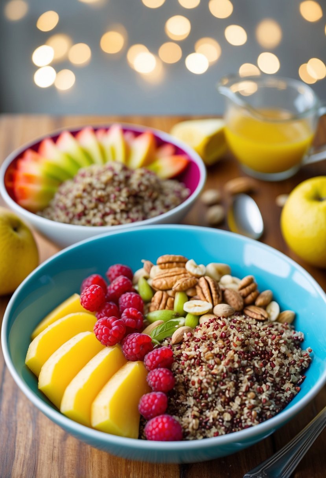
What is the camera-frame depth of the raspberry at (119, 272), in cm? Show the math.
Edge pixels: (106, 274), (132, 272)
Real size parallel to the image plane ≈ 2.0 cm
Apparent size = √((132 − 106)² + (274 − 272)²) = 26 px
Focal length ≈ 880 px
Depth = focal length × real size / apparent size = 880 × 2.0 / 26 = 67.7 cm
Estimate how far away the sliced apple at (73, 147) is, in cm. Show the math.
Edge pixels: (60, 134), (90, 165)
Real size parallel to the image plane ≈ 3.8 cm
Apparent size = √((90 − 60)² + (165 − 134)²) = 43 px
Depth = focal length × real size / apparent size = 880 × 3.8 / 43 = 77.8 cm
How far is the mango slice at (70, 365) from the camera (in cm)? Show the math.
Edge pixels: (93, 333), (46, 397)
Real size parallel to the image plane ≈ 5.1 cm
Apparent size = √((93 − 46)² + (397 − 333)²) = 79 px
Depth = focal length × real size / apparent size = 880 × 5.1 / 79 = 56.8 cm
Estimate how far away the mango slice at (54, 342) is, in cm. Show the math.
Edge pixels: (26, 366), (90, 313)
Real size parallel to the image plane ≈ 5.5 cm
Apparent size = √((90 − 26)² + (366 − 313)²) = 83 px
Depth = focal length × real size / apparent size = 880 × 5.5 / 83 = 58.3 cm
